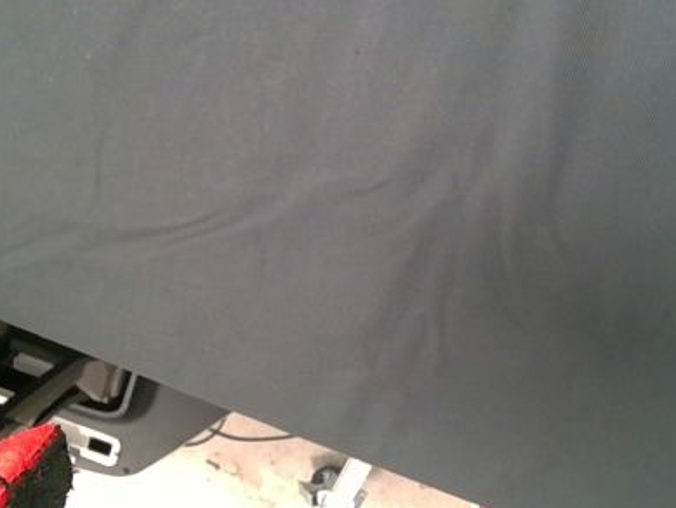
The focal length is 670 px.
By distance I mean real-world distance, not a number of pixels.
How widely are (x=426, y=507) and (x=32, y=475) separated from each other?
4.565 feet

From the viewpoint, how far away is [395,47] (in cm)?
26.2

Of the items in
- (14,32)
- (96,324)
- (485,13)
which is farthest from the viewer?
(96,324)

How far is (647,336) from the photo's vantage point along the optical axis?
0.29 meters

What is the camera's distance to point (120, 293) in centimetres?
31.2

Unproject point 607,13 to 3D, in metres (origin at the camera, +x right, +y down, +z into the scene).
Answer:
(0.100, -0.089, 0.248)

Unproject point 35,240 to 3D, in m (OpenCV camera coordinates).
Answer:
(-0.139, -0.006, 0.306)

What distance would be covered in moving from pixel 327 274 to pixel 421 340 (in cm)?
5.3

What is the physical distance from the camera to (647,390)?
0.30 m

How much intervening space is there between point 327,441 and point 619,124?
7.81 inches

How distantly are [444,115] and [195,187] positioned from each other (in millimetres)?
110

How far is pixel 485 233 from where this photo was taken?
0.938 ft

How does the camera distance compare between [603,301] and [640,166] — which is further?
[603,301]

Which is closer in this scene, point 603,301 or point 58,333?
point 603,301

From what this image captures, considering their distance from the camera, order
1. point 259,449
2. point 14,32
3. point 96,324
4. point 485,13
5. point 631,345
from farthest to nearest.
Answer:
point 259,449
point 96,324
point 631,345
point 14,32
point 485,13

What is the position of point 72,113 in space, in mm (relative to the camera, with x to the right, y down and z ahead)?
(-113, -59, 284)

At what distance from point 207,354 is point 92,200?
3.49 inches

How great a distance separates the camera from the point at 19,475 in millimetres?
81

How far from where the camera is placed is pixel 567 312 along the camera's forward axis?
294 mm

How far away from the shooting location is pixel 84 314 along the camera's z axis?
318mm

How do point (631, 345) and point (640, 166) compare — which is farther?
point (631, 345)

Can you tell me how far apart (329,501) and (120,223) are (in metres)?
1.06

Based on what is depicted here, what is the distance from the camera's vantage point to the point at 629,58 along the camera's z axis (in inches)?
9.96
